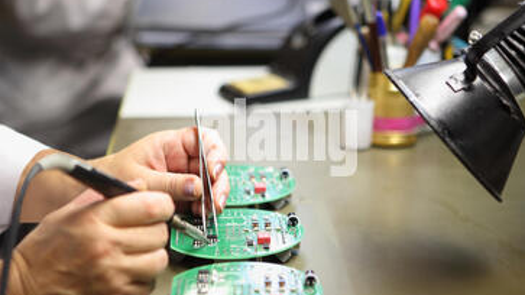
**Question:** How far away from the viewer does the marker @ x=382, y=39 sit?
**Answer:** Roughly 1.41 m.

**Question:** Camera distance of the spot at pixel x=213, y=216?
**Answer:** Roughly 1.16 m.

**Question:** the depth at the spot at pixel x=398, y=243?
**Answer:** Roughly 1.17 m.

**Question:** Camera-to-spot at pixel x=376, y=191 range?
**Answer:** Roughly 1.30 m.

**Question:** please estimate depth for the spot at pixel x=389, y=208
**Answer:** Roughly 1.25 m.

